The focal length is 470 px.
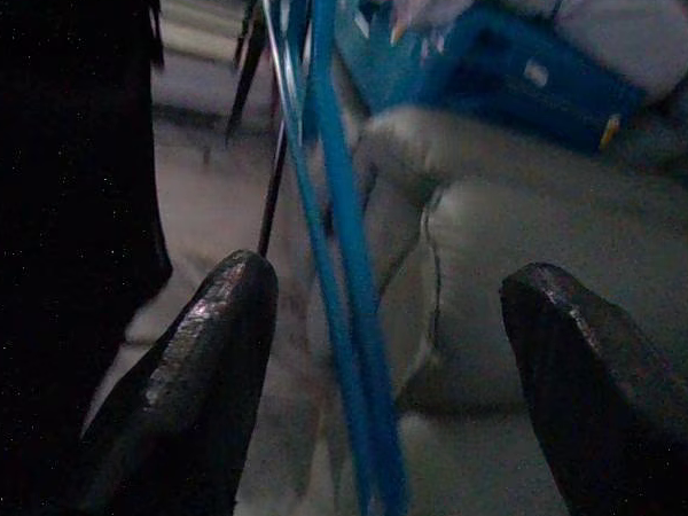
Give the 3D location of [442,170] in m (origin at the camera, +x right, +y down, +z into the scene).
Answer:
(0.116, -0.103, 0.542)

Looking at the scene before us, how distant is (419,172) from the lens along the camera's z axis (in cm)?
57.4

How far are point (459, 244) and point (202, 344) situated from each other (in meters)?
0.396

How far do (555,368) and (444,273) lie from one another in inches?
14.55

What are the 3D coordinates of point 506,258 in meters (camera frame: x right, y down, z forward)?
(0.151, 0.000, 0.429)

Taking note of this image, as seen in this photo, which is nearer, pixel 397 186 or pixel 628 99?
pixel 397 186

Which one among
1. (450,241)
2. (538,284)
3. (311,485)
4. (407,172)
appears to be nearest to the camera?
(538,284)

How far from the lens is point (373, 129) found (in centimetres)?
66.9

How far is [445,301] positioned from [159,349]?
0.387 meters

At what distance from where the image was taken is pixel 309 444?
84.0 cm

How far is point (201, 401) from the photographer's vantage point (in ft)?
0.202

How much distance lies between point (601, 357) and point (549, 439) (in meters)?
0.022

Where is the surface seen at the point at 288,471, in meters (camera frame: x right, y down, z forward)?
(-0.094, 0.364, 0.795)

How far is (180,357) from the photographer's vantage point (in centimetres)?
6.5

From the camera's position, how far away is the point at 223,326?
0.232 ft

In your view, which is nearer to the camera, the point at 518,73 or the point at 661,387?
the point at 661,387

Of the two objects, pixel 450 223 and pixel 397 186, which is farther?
pixel 397 186

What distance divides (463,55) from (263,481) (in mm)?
735

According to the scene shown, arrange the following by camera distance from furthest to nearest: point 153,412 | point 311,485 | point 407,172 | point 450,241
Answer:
point 311,485 > point 407,172 > point 450,241 > point 153,412

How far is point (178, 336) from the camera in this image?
0.068 meters

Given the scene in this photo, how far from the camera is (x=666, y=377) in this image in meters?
0.061

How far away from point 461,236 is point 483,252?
0.027 meters

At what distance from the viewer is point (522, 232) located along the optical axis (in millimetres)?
446
